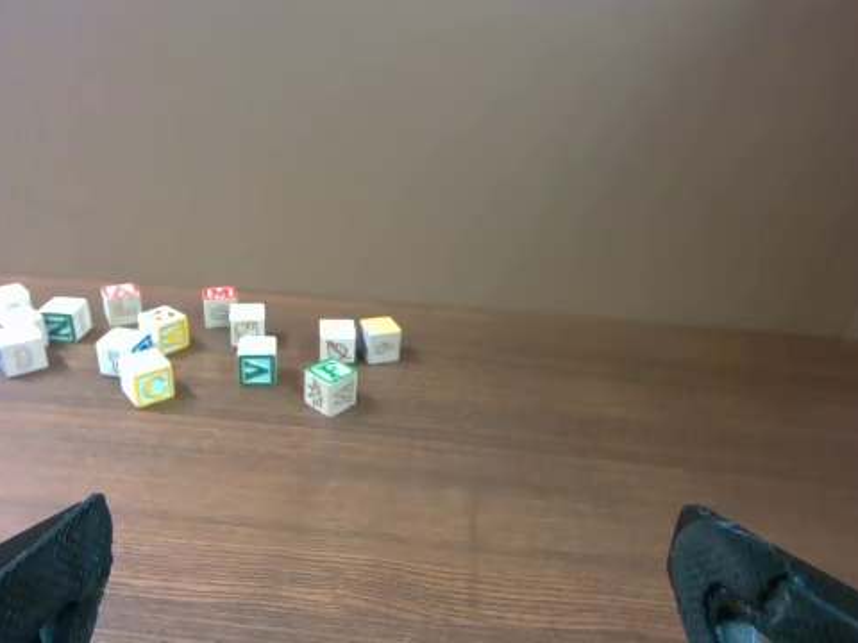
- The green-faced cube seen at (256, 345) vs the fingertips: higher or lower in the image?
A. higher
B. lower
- A
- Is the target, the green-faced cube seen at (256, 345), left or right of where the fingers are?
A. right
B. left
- B
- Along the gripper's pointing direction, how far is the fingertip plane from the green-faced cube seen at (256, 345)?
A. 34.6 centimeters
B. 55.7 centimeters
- A
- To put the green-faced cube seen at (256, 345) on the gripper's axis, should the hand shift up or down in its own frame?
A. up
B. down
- B
